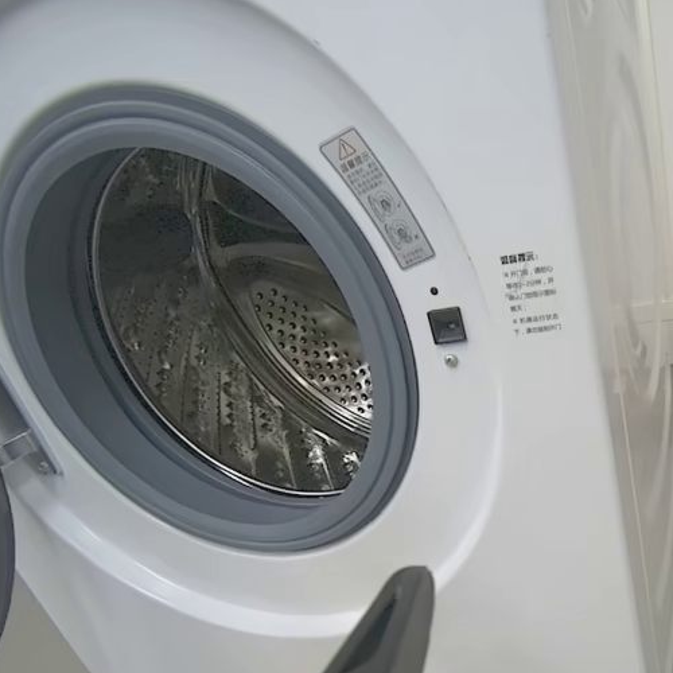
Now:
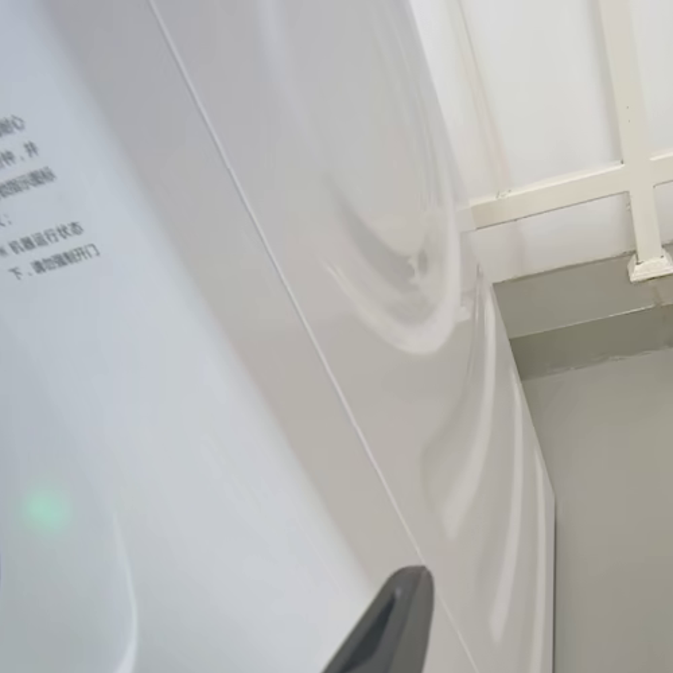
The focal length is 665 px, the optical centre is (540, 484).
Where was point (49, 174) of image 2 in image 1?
[553, 291]
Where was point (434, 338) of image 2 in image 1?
[650, 397]
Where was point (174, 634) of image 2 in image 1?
[498, 542]
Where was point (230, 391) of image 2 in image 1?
[595, 402]
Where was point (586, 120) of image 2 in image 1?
out of view
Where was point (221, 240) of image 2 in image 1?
[605, 328]
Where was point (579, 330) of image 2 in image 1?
out of view
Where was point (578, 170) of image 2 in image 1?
out of view
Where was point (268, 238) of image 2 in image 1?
[614, 328]
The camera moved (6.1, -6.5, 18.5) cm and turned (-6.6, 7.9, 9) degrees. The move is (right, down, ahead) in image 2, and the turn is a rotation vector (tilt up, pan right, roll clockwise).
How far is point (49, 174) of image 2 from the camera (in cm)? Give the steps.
In image 1: (553, 291)
Lens distortion: too large to triangulate
Depth ≈ 16.1 cm
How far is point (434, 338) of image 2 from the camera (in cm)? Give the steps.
In image 1: (650, 397)
Lens distortion: small
With the camera's turn undone = (650, 397) rotated by (6.6, -7.9, -9) degrees = (538, 310)
Shift in x = 538 − 434 = 104 px
Pixels from centre = 538 − 540 = -2 px
Depth = (focal length × move right − pixels from centre × move ahead) / shift = (665 × 6.1 − (-2) × 18.5) / 104 = (4056.5 − (-37)) / 104 = 4093.5 / 104 = 39.4 cm
